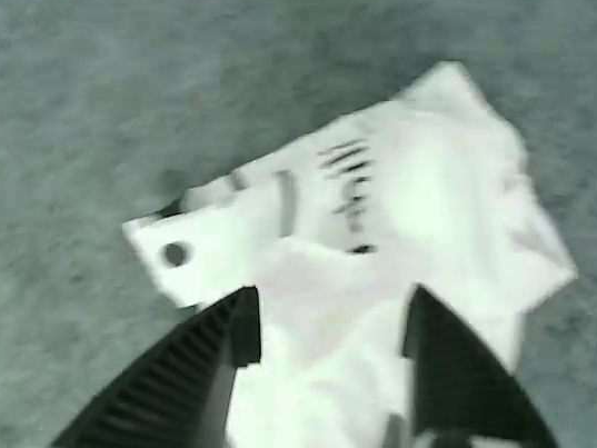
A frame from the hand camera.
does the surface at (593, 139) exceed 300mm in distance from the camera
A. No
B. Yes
A
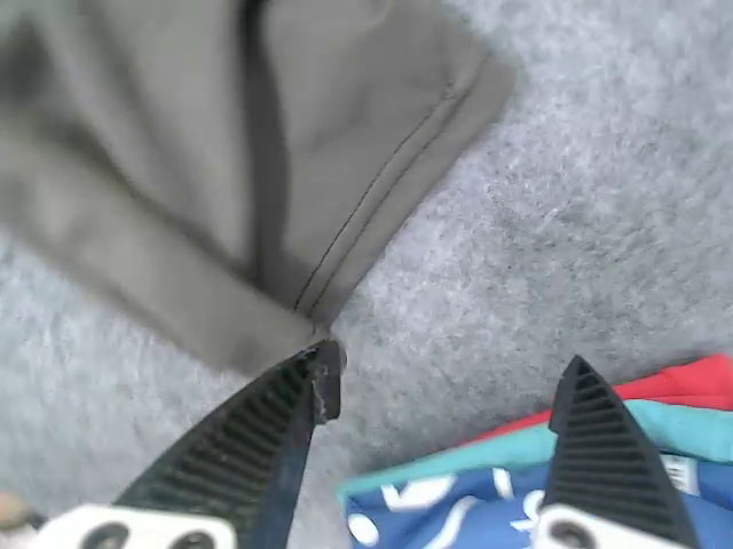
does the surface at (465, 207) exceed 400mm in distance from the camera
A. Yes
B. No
B
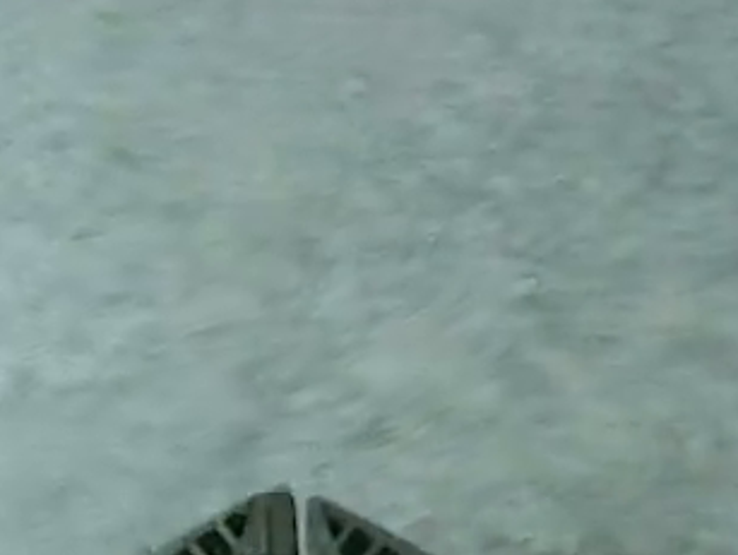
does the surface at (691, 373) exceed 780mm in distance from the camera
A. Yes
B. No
B
